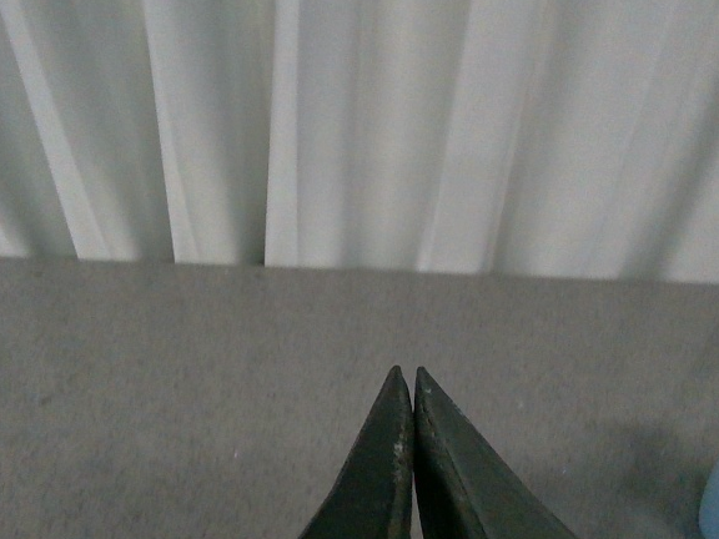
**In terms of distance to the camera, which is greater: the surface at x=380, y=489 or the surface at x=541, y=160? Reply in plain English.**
Between the surface at x=380, y=489 and the surface at x=541, y=160, the object deeper in the scene is the surface at x=541, y=160.

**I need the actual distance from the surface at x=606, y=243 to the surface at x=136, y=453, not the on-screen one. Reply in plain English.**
A straight line from the surface at x=606, y=243 to the surface at x=136, y=453 would be 593mm long.

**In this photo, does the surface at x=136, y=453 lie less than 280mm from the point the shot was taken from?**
no

